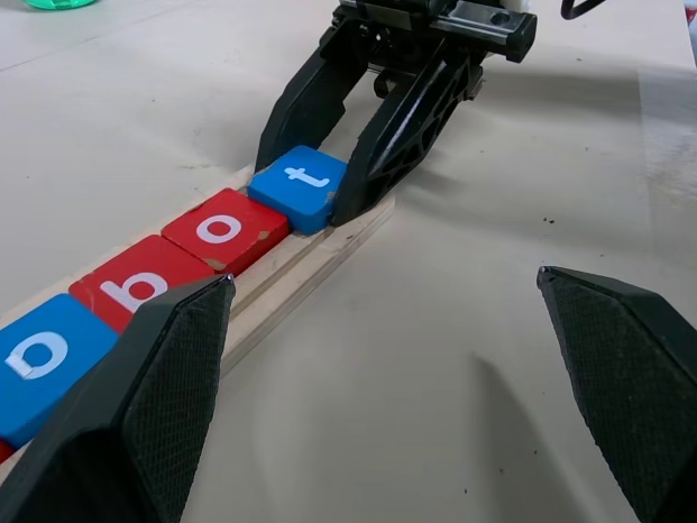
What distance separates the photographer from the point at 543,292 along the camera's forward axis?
0.345 ft

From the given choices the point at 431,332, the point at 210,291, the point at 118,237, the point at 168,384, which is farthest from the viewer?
the point at 118,237

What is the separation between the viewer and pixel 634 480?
0.069 m

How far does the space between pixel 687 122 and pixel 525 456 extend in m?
0.235

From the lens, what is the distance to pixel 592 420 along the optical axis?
82 mm

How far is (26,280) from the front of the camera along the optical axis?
153mm

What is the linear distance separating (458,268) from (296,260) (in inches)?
2.23

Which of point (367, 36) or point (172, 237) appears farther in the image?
point (367, 36)

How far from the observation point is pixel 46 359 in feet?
0.359

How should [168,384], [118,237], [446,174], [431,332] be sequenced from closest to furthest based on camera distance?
[168,384]
[431,332]
[118,237]
[446,174]

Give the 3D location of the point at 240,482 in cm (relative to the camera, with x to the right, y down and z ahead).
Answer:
(-2.5, 5.2, 10.4)

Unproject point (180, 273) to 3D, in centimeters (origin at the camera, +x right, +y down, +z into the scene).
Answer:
(-4.9, 0.3, 13.1)

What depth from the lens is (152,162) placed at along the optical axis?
20.6 cm

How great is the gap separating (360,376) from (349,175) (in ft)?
0.224

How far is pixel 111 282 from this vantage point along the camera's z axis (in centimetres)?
12.7

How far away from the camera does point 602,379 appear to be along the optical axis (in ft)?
0.260

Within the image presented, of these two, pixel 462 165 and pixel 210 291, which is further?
pixel 462 165

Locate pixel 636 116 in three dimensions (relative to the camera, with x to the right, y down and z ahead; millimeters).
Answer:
(163, -83, 248)

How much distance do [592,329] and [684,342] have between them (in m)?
0.018

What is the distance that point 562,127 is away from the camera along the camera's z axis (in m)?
0.235

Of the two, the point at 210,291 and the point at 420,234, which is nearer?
the point at 210,291

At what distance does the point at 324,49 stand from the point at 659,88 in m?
0.231

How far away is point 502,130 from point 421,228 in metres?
0.095
